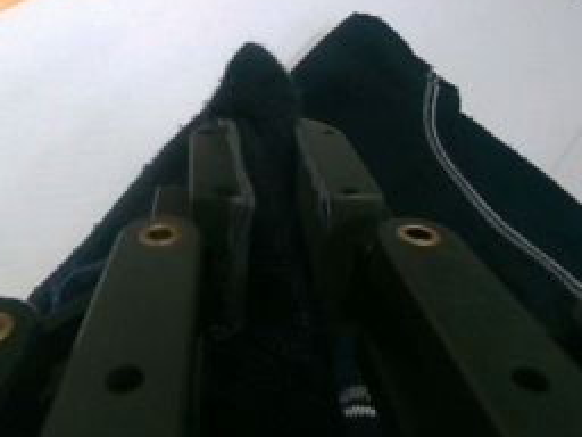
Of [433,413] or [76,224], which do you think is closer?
[433,413]

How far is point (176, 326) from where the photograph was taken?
61 millimetres

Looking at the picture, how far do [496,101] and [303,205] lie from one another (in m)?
0.285

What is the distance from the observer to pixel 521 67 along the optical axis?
0.367 m

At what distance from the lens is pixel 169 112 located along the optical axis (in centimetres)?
27.2

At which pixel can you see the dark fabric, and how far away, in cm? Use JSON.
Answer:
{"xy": [262, 108], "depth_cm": 12.9}

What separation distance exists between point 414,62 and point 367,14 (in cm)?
4.6

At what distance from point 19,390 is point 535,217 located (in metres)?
0.294

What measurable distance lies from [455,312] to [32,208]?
21.8 centimetres

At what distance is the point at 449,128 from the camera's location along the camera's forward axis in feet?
1.007

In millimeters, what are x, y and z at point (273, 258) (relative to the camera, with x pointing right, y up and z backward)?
(-4, -8, -100)

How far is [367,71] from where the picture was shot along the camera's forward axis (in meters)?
0.302

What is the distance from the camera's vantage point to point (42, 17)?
0.277 meters

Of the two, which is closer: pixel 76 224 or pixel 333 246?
pixel 333 246

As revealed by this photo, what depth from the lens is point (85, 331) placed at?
5.8cm

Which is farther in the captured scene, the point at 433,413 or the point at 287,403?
the point at 287,403

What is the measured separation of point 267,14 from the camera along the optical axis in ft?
1.070

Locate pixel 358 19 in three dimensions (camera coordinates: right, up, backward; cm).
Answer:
(4.2, 12.7, -32.0)
